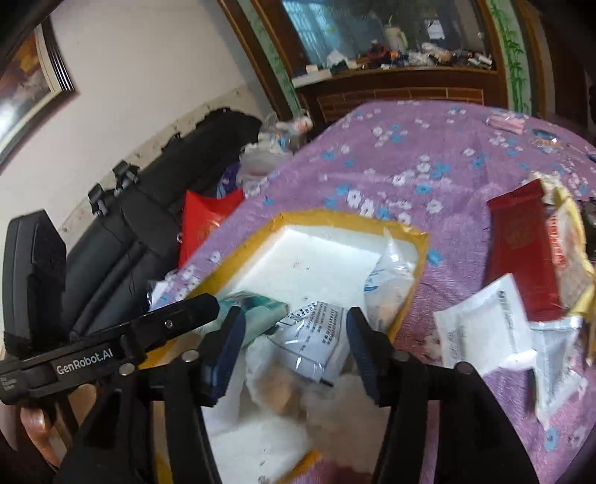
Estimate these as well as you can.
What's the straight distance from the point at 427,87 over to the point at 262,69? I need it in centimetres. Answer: 105.0
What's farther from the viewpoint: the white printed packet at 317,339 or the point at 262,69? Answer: point at 262,69
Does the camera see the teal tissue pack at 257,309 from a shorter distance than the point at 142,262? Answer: Yes.
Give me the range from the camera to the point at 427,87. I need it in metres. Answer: 0.734
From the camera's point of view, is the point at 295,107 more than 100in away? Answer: No.
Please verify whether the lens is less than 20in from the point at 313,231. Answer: Yes.
